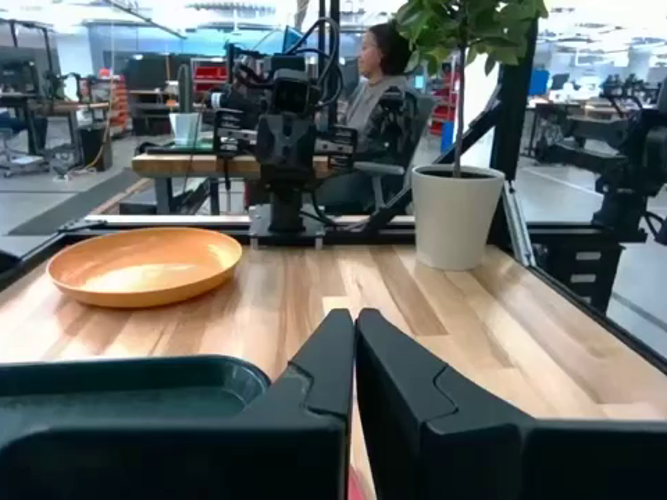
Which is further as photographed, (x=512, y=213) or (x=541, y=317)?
(x=512, y=213)

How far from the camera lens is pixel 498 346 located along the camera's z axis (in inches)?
19.01

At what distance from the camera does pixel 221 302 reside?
0.562 m

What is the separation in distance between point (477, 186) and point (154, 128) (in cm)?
553.8

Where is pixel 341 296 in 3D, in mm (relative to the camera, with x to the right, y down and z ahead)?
(9, 60, 586)

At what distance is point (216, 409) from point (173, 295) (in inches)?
8.07

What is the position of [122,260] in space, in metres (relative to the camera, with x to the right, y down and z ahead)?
(-0.320, 0.016, 0.672)

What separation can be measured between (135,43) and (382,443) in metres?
5.949

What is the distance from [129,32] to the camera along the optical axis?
4990mm

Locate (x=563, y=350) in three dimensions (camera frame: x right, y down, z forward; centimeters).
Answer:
(24.3, 10.7, 47.8)

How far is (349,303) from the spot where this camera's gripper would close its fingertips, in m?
0.462

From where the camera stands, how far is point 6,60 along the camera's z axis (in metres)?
4.834

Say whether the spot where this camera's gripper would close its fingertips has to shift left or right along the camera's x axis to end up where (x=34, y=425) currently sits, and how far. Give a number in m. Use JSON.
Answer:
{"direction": "left", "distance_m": 0.243}

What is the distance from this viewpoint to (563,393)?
1.341 ft

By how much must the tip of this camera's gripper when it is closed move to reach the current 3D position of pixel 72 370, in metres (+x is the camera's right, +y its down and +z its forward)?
(-0.237, 0.086, 0.276)

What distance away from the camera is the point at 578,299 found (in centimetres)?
58.8

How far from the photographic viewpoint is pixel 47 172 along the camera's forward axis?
5.111 m

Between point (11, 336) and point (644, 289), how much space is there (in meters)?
3.221

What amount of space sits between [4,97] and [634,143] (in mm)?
6052

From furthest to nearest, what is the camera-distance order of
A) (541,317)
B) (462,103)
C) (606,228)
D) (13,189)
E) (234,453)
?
(13,189), (606,228), (462,103), (541,317), (234,453)

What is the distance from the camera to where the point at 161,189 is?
1794 mm

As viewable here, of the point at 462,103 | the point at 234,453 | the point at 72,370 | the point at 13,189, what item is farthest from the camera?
the point at 13,189

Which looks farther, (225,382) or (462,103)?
(462,103)

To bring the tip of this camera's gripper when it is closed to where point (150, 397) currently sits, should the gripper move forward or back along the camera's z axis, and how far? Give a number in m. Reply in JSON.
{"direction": "forward", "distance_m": 0.273}

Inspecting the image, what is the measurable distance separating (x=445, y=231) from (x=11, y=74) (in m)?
5.979

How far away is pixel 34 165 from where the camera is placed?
5.112 meters

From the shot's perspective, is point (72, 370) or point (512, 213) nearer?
point (72, 370)
